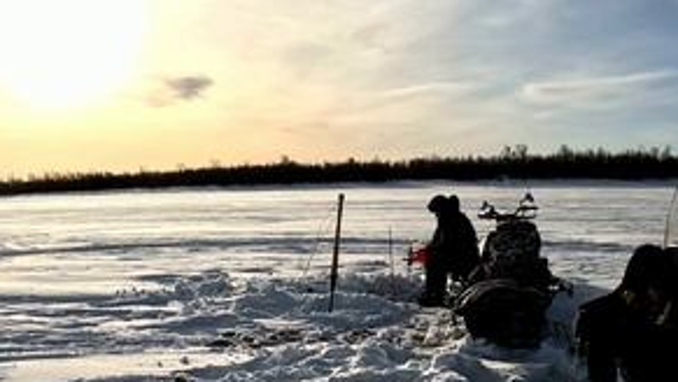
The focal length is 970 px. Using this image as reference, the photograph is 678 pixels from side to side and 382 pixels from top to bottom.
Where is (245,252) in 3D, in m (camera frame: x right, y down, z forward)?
(-1.81, 1.21, 18.91)

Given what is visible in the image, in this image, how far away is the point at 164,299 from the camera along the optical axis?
41.7 feet

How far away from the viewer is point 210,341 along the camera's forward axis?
9912 mm

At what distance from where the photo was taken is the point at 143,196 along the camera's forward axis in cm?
4324

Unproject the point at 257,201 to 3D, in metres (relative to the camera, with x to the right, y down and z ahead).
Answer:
(-3.01, 0.41, 36.17)

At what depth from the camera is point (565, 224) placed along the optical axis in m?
23.0

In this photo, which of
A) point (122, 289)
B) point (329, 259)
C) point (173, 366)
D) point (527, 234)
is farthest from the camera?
point (329, 259)

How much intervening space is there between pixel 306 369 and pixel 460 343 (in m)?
1.74

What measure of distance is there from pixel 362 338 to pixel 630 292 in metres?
3.81

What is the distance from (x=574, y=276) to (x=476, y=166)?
34.2 m

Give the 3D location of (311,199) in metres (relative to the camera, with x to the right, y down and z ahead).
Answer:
(-1.04, 0.33, 36.59)

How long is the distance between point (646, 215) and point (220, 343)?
17.8 metres

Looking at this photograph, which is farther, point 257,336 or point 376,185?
point 376,185

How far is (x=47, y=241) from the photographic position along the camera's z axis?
22.3m

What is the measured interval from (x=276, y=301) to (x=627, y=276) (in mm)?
6318

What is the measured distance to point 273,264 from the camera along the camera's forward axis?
54.8ft

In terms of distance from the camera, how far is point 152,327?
35.1 feet

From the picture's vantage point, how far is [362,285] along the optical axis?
1363 centimetres

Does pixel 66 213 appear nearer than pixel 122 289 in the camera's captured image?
No

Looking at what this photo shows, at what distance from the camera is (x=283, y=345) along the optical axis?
31.4 feet

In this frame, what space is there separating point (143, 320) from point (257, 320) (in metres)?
1.31

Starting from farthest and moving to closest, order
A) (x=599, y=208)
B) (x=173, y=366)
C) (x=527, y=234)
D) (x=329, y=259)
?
1. (x=599, y=208)
2. (x=329, y=259)
3. (x=527, y=234)
4. (x=173, y=366)

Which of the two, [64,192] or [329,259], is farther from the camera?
[64,192]
